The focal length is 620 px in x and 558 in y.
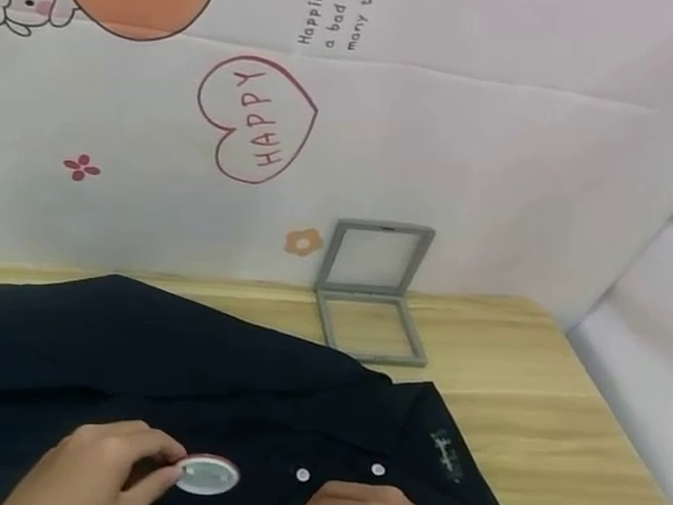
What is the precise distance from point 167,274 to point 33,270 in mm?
147

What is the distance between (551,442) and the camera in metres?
0.69

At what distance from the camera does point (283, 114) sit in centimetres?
58.1

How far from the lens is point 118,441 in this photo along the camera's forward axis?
0.35 metres

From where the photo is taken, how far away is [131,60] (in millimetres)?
516

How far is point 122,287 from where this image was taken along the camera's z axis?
0.67 meters

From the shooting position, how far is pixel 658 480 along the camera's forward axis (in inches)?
27.52

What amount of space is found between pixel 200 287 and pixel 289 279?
0.350ft

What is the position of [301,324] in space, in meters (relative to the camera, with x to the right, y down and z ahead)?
(-0.040, 0.090, 0.693)

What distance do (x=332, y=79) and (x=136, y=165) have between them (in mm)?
202

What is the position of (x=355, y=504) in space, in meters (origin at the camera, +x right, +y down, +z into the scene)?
(0.012, 0.189, 0.414)

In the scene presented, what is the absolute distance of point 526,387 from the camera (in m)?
0.73

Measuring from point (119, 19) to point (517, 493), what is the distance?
59.7cm

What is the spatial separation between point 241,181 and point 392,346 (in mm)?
266

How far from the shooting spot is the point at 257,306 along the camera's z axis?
69.6cm

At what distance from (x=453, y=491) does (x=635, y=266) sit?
0.38m

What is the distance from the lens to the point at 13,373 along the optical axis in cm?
52.2

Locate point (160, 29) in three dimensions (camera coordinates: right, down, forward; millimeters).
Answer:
(-144, -202, 503)
